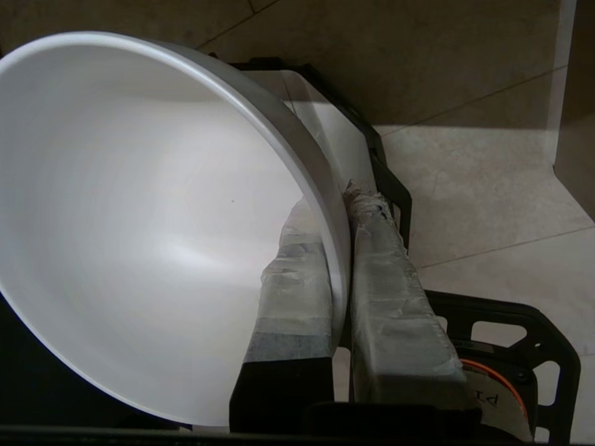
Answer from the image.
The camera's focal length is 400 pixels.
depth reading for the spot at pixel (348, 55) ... 788 millimeters.
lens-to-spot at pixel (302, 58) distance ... 813 millimeters.
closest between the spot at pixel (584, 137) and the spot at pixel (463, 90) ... The spot at pixel (584, 137).
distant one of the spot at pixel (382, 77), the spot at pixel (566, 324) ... The spot at pixel (566, 324).
